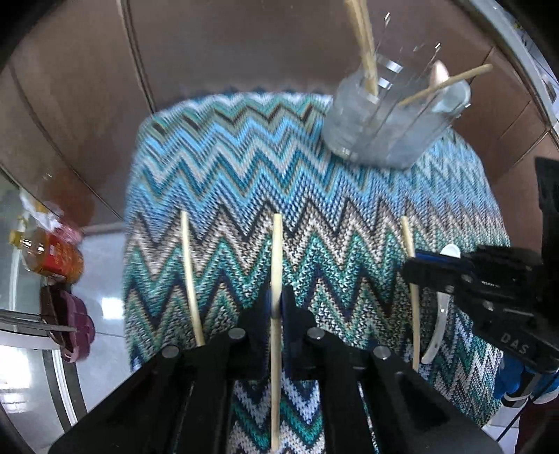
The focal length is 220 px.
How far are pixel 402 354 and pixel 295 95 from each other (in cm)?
35.6

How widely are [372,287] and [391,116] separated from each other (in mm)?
161

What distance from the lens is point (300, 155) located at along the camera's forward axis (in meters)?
0.226

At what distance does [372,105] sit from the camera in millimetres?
150

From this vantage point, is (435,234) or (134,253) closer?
(134,253)

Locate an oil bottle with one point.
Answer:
(49, 255)

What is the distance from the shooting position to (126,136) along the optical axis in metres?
0.290

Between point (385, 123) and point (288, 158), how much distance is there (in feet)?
0.361

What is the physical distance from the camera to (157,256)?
0.538 feet

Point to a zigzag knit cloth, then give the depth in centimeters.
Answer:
(245, 168), 21.3 centimeters

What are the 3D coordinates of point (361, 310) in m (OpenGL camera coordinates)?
(0.075, -0.067, -0.172)

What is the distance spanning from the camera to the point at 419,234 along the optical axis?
206 millimetres

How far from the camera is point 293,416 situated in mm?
132

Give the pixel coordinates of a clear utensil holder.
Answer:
[388, 122]

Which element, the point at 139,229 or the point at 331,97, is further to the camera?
the point at 331,97

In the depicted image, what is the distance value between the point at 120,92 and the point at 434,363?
0.544 m

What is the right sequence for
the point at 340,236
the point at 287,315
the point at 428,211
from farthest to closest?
1. the point at 428,211
2. the point at 340,236
3. the point at 287,315

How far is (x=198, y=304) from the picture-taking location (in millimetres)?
161

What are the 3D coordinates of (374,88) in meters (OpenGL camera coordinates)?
(0.087, 0.130, -0.144)

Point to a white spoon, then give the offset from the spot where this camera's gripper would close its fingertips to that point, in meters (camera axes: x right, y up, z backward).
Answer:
(440,314), offset (0.173, -0.050, -0.035)

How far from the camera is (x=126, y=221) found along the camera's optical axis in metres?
0.168
